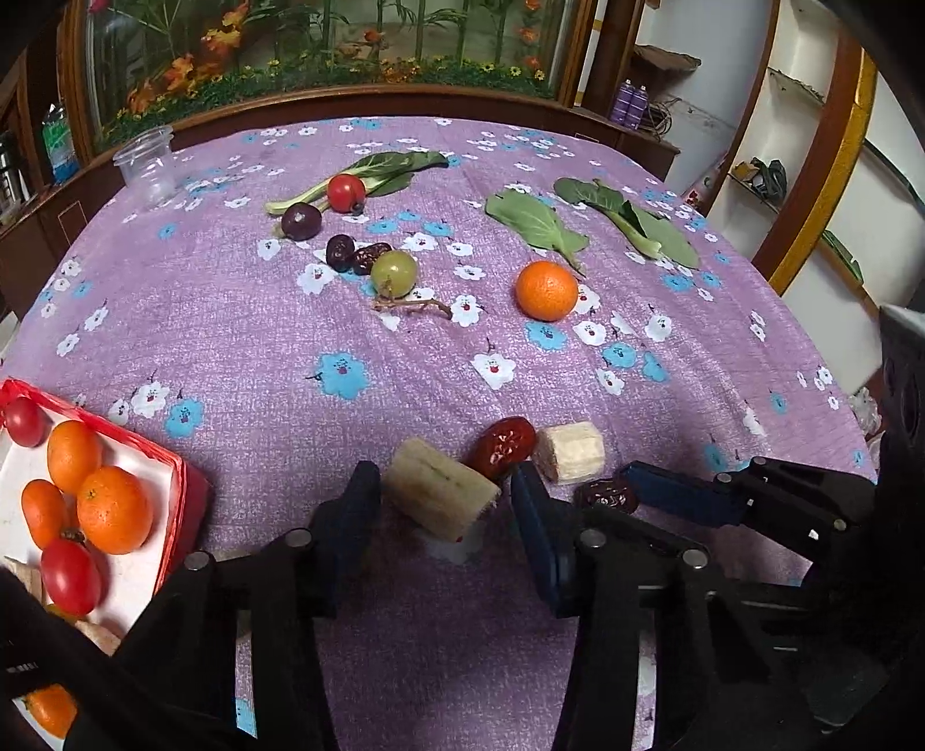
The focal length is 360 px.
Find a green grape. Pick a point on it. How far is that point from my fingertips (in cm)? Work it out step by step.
Where the fingertips would meet: pixel (444, 471), depth: about 13.1 cm
Green grape: pixel (393, 275), depth: about 18.5 cm
Forward = object depth - fingertip depth = 18.5 - 13.1 = 5.4 cm
Right of the fingertips: about -2.7 cm
Down from the fingertips: about -9.0 cm
Straight-line distance = sqrt(forward^2 + right^2 + down^2) = sqrt(5.4^2 + (-2.7)^2 + (-9.0)^2) = 10.8 cm
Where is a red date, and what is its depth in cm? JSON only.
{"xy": [509, 442], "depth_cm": 13.1}
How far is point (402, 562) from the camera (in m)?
0.117
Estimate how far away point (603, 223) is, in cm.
30.7
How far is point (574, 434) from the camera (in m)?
0.131
